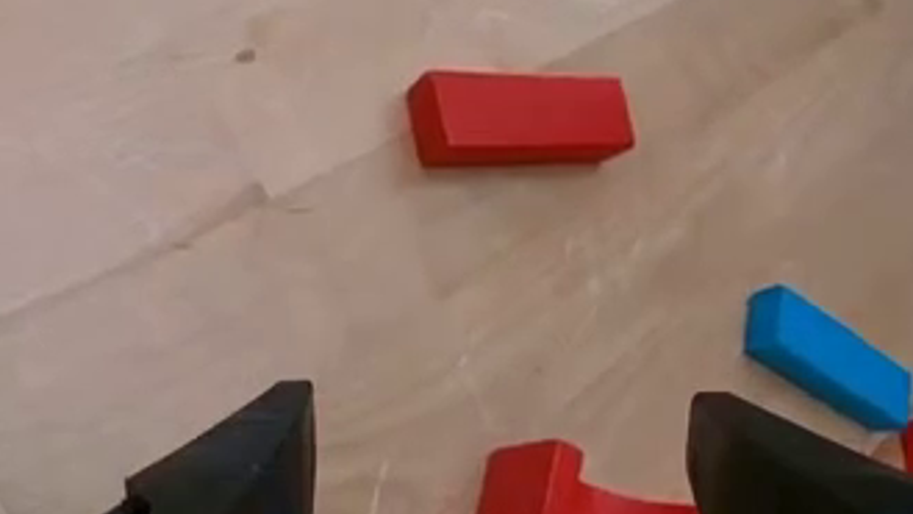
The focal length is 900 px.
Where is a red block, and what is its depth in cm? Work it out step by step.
Position in the image: (489, 118)
Edges: (521, 76), (521, 162)
Size in the image = 162 - 76 = 86 px
Actual size ~ 2.7 cm
Depth = focal length * actual size / size in the image = 900 * 2.7 / 86 = 28.3 cm
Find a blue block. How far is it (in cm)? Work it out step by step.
Position in the image: (797, 340)
Edges: (808, 391), (848, 331)
Size in the image = sqrt((848 - 808)**2 + (391 - 331)**2) = 72 px
Actual size ~ 2.7 cm
Depth = focal length * actual size / size in the image = 900 * 2.7 / 72 = 33.8 cm
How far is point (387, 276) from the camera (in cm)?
25.1
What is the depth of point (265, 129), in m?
0.24
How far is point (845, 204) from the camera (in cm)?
37.9
